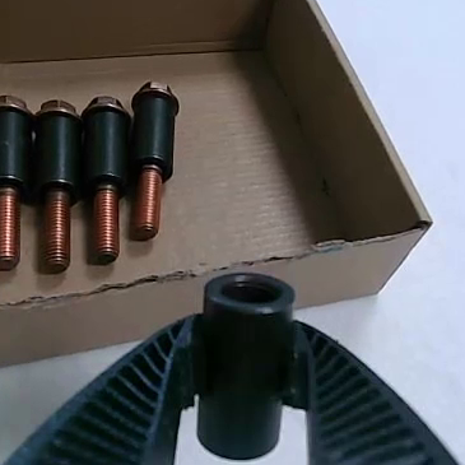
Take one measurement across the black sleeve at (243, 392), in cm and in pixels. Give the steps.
Real size ≈ 4.2 cm
Opposite edges: (240, 460), (250, 274)
Apparent size = √((250 - 240)² + (460 - 274)²) = 186 px
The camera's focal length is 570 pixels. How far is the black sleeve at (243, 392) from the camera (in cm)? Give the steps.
Distance = focal length × real size / apparent size = 570 × 4.2 / 186 = 12.9 cm
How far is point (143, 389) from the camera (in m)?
0.11
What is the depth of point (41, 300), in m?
0.16
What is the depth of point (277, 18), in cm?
27.9
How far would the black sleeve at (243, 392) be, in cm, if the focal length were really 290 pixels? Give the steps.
Distance = focal length × real size / apparent size = 290 × 4.2 / 186 = 6.5 cm
